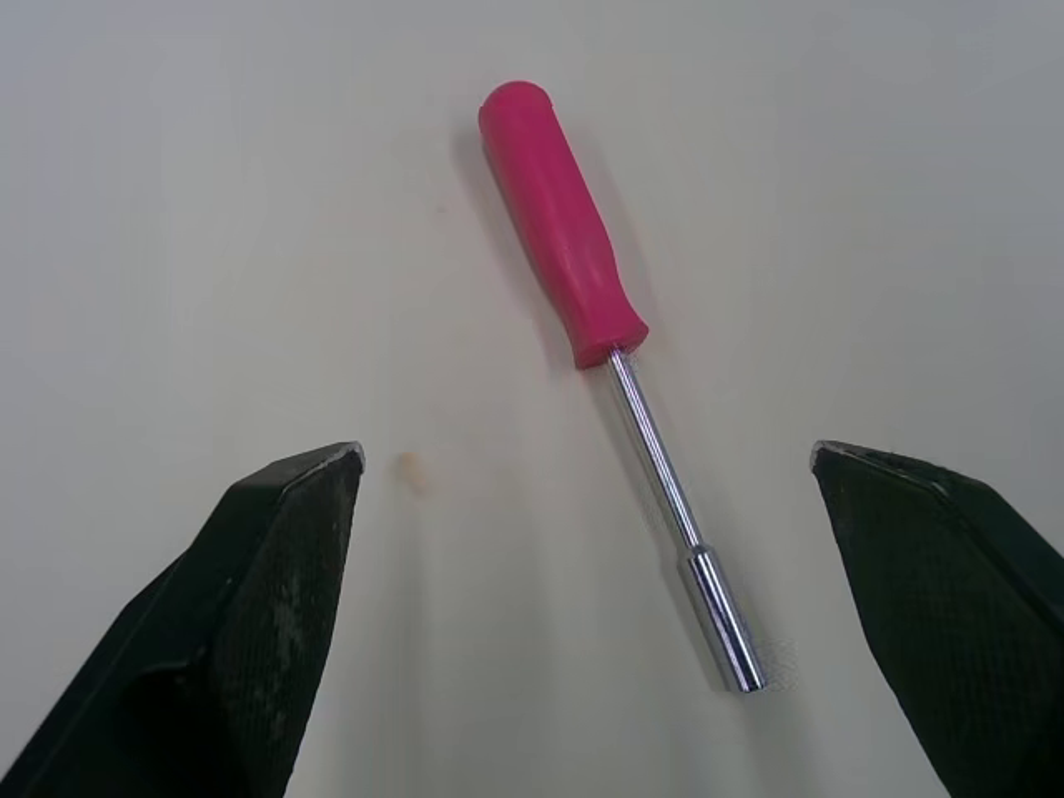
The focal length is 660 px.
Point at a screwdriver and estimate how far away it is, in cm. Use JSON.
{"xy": [559, 225], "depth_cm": 17.2}
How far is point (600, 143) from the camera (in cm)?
20.6
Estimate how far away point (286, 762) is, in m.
0.070
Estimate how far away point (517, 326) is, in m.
0.179
